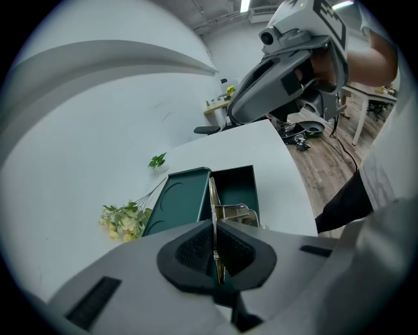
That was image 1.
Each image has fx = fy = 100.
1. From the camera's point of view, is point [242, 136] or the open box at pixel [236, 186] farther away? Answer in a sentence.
Between point [242, 136] and the open box at pixel [236, 186], the one that lies farther from the camera is point [242, 136].
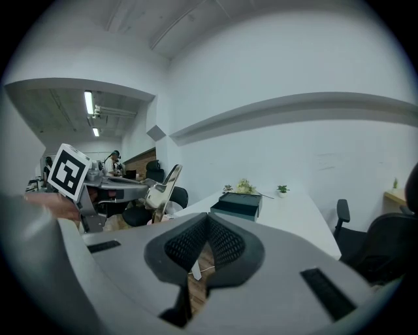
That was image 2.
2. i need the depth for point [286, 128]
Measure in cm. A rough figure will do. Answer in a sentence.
Seen from the camera, point [286, 128] lies at a depth of 63 cm.
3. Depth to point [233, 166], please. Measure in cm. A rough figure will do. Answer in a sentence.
Relative to the camera, point [233, 166] sits at a depth of 93 cm.
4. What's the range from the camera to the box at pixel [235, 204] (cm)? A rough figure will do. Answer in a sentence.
The picture puts the box at pixel [235, 204] at a depth of 52 cm.
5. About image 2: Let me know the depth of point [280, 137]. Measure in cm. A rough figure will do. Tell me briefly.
The picture puts point [280, 137] at a depth of 67 cm.
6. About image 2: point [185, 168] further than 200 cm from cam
No
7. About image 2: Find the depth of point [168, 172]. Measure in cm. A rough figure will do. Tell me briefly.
Along the camera's viewing axis, point [168, 172] is 129 cm out.
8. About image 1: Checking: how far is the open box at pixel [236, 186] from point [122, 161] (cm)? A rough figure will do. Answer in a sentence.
Measured point to point, the open box at pixel [236, 186] and point [122, 161] are 48 cm apart.
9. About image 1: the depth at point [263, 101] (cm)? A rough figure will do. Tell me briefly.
The distance between the lens and point [263, 101] is 7 cm.
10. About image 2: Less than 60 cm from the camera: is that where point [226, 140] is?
No
